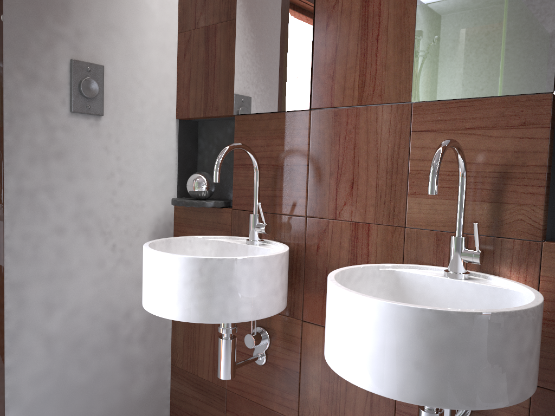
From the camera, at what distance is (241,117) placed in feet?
5.24

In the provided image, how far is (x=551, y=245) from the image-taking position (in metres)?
1.03

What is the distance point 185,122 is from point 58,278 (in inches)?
28.8

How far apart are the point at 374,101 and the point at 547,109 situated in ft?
1.36

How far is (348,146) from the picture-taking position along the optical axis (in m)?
1.34

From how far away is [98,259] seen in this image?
1.62 metres

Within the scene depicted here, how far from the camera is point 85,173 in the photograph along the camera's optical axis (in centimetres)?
156

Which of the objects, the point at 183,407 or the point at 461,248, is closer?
the point at 461,248

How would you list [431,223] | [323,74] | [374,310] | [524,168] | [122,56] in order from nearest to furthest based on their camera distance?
[374,310] → [524,168] → [431,223] → [323,74] → [122,56]

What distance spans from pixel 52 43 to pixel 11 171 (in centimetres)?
41

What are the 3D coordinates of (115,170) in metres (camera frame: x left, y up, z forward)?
(0.55, 0.13, 1.64)

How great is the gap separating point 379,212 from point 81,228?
3.13 feet

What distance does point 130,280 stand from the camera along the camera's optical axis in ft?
5.64

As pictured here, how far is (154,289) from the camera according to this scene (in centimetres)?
125

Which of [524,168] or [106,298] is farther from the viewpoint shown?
[106,298]

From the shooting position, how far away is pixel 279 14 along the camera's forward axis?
147 cm

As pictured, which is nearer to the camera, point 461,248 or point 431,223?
point 461,248

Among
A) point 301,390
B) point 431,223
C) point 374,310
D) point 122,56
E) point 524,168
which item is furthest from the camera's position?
point 122,56

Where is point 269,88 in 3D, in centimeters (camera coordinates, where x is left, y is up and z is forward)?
(2, 38, 151)

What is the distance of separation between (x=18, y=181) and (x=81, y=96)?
1.07 feet

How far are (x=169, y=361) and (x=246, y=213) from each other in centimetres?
72

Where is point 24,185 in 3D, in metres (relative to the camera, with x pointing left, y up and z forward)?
(0.75, 0.07, 1.42)

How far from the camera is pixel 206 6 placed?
5.55 feet
